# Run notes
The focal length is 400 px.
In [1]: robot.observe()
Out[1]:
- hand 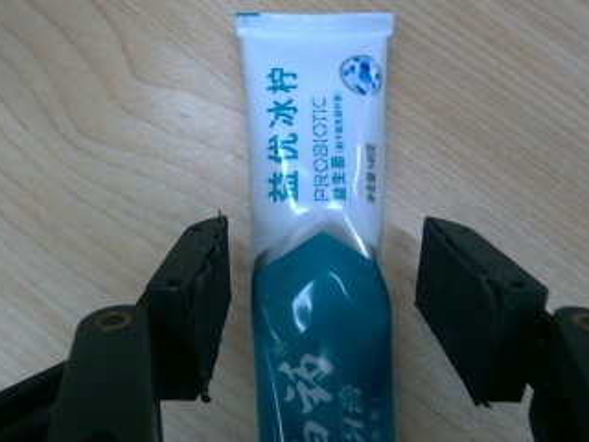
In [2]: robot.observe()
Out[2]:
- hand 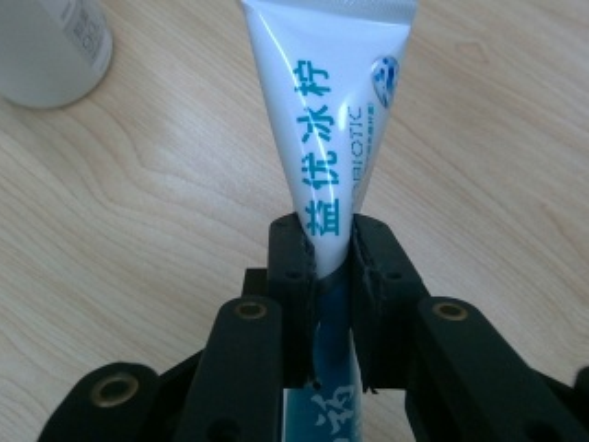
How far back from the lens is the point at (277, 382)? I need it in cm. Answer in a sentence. The camera is separated from the point at (277, 382) by 5 cm.
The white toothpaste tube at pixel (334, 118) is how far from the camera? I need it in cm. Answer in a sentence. In camera coordinates, the white toothpaste tube at pixel (334, 118) has a depth of 9 cm.
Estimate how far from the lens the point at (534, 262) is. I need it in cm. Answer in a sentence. The camera is separated from the point at (534, 262) by 21 cm.
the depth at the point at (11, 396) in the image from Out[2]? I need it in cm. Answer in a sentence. In camera coordinates, the point at (11, 396) in the image from Out[2] has a depth of 19 cm.
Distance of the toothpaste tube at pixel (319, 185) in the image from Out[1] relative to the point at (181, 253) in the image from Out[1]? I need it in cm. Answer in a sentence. The real-world distance between the point at (181, 253) in the image from Out[1] and the toothpaste tube at pixel (319, 185) in the image from Out[1] is approximately 4 cm.
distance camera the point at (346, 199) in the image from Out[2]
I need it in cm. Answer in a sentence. The point at (346, 199) in the image from Out[2] sits 9 cm from the camera.
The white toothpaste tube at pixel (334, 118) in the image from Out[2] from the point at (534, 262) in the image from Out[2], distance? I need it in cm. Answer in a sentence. Measured in 3D, the distance from the white toothpaste tube at pixel (334, 118) in the image from Out[2] to the point at (534, 262) in the image from Out[2] is 18 cm.
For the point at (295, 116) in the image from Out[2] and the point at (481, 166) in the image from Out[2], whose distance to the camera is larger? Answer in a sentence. Of the pair the point at (295, 116) in the image from Out[2] and the point at (481, 166) in the image from Out[2], the one farther out is the point at (481, 166) in the image from Out[2].
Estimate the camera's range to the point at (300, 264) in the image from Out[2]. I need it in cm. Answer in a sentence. The camera sees the point at (300, 264) in the image from Out[2] at a depth of 8 cm.
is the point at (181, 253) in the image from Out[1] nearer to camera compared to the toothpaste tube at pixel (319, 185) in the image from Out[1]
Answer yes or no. Yes
